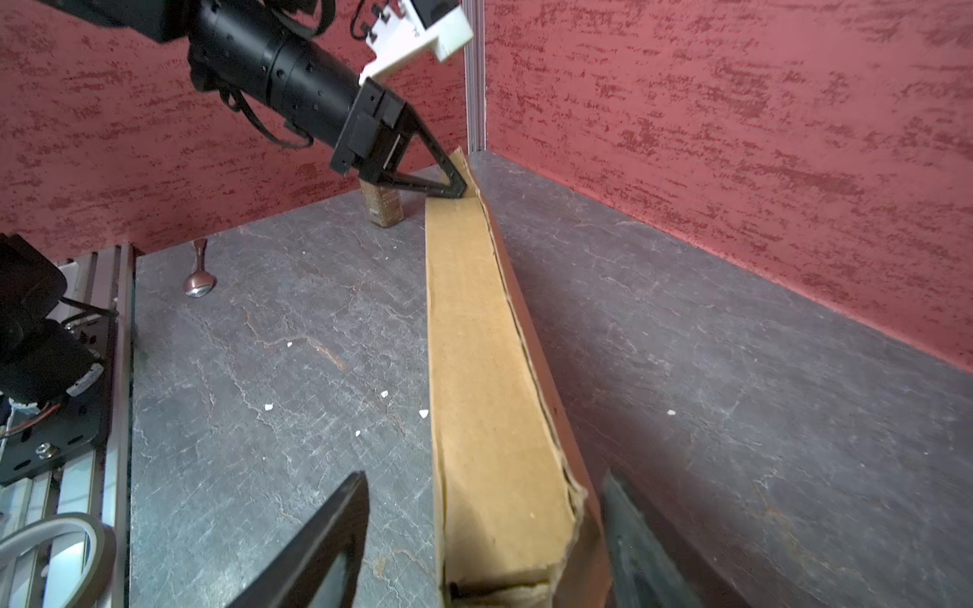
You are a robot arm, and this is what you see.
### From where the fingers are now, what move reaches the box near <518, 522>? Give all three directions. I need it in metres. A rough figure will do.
right by 0.01, down by 0.02, forward by 0.00

